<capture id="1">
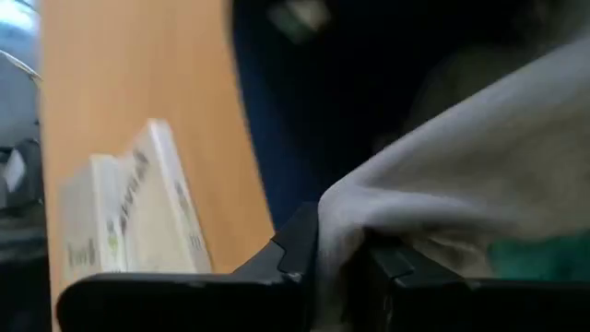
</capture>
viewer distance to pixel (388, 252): 7.0 centimeters
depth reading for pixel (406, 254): 6.8 centimeters
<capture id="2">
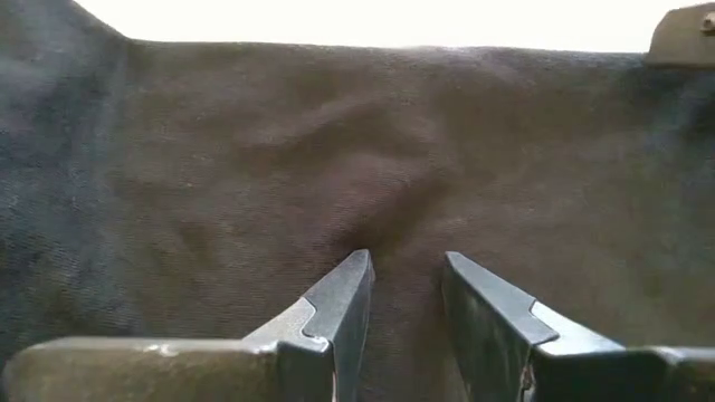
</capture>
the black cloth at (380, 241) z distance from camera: 11.5 centimeters
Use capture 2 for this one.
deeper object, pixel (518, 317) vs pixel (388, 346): Pixel (388, 346)
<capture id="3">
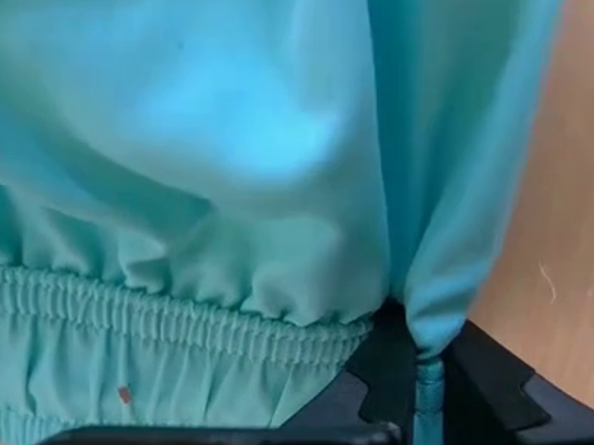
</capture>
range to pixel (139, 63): 10.6 centimeters
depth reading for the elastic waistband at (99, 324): 12.3 centimeters
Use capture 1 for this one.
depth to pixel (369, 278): 7.5 centimeters
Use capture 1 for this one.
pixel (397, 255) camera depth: 6.8 centimeters
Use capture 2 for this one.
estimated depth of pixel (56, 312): 10.2 centimeters
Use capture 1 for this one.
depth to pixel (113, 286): 3.6 centimeters
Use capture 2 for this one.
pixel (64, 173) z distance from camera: 11.6 centimeters
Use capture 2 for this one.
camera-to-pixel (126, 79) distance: 12.9 centimeters
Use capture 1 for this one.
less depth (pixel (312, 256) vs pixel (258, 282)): Pixel (258, 282)
